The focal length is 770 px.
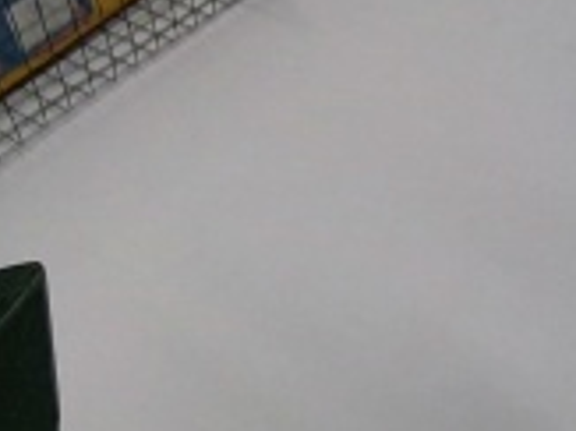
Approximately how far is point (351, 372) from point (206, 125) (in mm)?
138

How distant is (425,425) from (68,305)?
0.439 feet

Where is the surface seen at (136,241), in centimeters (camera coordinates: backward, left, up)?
(-29.6, 5.8, -1.0)

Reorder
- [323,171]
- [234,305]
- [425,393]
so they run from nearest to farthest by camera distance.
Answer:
[425,393] < [234,305] < [323,171]

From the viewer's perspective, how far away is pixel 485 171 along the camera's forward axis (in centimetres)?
30.5

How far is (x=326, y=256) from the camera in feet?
0.930

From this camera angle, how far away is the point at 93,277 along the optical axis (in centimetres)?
28.6

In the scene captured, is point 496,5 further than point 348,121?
Yes

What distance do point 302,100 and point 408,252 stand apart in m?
0.096

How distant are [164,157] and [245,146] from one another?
35 millimetres

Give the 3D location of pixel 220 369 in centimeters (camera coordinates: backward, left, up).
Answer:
(-25.5, 2.2, -5.1)

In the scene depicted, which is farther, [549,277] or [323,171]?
[323,171]

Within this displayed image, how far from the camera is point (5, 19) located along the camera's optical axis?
341 millimetres

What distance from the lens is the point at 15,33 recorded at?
34.8 centimetres

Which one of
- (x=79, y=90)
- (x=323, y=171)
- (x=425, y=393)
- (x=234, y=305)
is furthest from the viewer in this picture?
(x=79, y=90)

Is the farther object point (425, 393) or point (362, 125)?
point (362, 125)

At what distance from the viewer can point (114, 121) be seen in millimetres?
345

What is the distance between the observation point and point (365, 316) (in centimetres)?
26.5

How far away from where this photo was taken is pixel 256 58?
36.6cm

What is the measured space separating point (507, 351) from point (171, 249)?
127 millimetres

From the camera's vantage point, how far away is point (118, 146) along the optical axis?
0.334 metres

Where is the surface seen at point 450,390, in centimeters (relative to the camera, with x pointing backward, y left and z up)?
(-24.3, -5.2, -5.6)

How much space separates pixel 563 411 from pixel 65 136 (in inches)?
9.17
